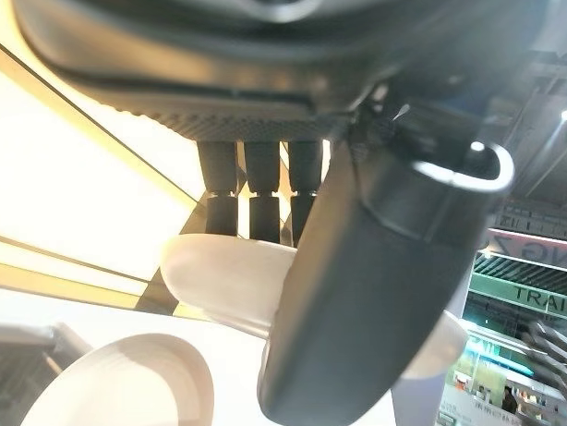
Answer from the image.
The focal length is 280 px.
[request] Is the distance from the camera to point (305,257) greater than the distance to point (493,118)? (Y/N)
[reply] Y.
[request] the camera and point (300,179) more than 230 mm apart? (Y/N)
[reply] N.
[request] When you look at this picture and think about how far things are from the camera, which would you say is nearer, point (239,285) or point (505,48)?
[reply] Point (505,48).
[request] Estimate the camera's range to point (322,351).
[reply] 63 mm.
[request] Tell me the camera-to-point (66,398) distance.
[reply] 319 mm.
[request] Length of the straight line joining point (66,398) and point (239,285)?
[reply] 365 mm.
